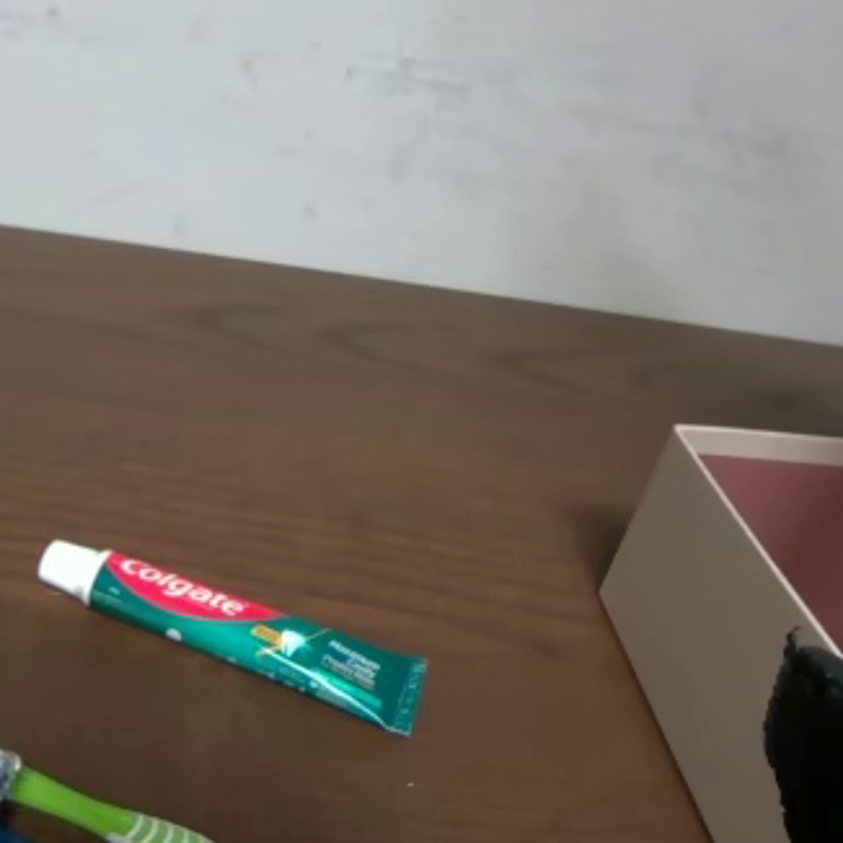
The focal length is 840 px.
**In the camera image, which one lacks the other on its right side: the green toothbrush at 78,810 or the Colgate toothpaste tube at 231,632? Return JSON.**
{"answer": "the Colgate toothpaste tube"}

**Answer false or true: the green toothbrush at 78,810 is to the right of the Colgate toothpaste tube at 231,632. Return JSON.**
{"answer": "false"}

